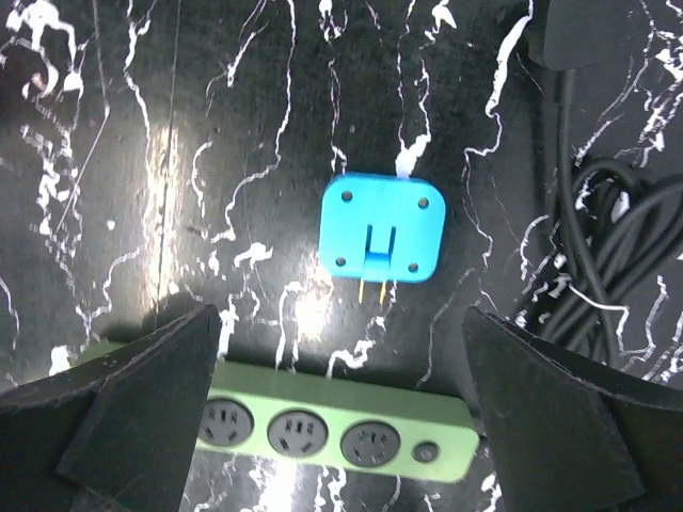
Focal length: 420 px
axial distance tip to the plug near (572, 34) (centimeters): 10.5
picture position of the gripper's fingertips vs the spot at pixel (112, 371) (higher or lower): higher
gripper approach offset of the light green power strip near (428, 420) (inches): 0.3
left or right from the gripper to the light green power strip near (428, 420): right
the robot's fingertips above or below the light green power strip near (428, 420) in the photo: above
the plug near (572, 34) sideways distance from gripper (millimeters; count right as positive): 99
